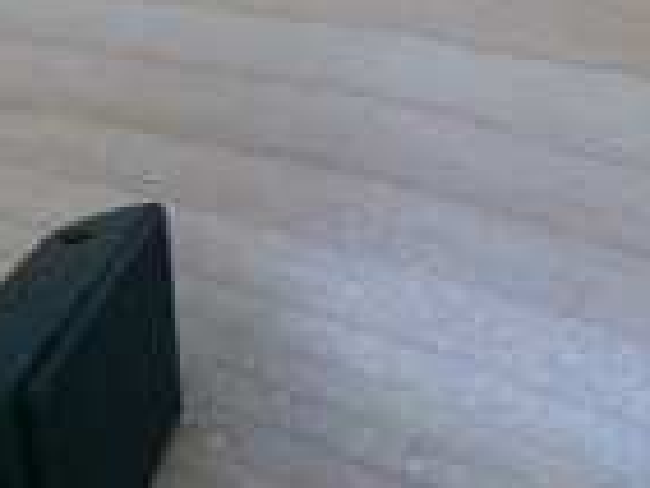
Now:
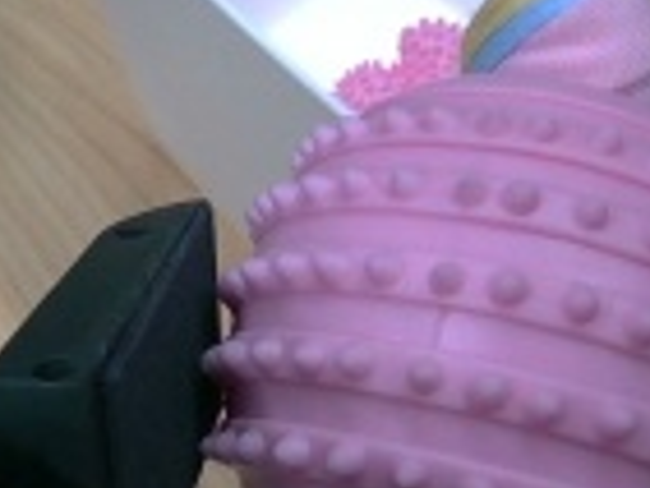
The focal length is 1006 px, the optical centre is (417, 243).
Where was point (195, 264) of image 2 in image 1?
on the gripper
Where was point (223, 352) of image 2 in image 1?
on the gripper
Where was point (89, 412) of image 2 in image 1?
on the gripper
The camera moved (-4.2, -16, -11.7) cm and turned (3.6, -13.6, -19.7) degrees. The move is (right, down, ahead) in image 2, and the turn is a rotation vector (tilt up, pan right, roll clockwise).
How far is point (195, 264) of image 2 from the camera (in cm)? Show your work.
In image 1: it moves with the camera, so can't triangulate
Depth by eye ≈ 9.3 cm
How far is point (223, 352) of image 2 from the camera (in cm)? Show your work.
In image 1: it moves with the camera, so can't triangulate
Depth by eye ≈ 9.0 cm
